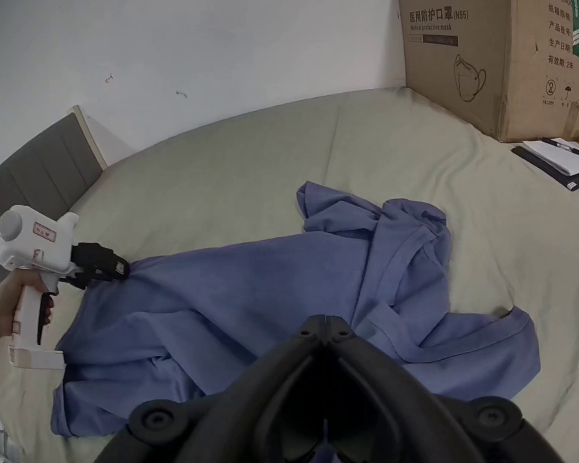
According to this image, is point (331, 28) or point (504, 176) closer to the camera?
point (504, 176)

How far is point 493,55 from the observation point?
28.2cm

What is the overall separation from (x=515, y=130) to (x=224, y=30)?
983 millimetres

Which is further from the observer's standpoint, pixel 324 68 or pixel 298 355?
pixel 324 68

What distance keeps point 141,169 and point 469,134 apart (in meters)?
0.969

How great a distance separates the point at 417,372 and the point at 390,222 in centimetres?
15.8

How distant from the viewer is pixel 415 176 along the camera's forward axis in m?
0.334

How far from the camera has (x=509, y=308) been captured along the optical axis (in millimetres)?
159

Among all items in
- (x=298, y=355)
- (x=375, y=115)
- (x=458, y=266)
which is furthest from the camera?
(x=375, y=115)

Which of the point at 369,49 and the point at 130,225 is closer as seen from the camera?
the point at 130,225

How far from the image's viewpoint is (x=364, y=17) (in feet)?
2.093

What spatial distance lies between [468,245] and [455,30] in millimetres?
581

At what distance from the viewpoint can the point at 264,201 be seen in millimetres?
382

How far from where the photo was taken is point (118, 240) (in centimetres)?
42.3

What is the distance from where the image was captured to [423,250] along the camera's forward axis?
0.716 feet

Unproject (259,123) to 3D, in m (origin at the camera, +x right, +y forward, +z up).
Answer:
(-0.101, 0.716, 0.338)

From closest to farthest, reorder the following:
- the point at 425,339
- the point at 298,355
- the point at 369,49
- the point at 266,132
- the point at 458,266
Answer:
1. the point at 298,355
2. the point at 425,339
3. the point at 458,266
4. the point at 266,132
5. the point at 369,49

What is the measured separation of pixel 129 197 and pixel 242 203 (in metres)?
0.406

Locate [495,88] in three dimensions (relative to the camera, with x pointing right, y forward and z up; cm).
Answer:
(42.5, 32.0, 29.9)

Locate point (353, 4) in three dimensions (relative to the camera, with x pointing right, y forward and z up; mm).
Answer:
(204, 605, 835)

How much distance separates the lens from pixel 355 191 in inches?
13.45

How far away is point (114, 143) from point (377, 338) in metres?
1.347

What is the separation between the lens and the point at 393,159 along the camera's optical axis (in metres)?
0.385
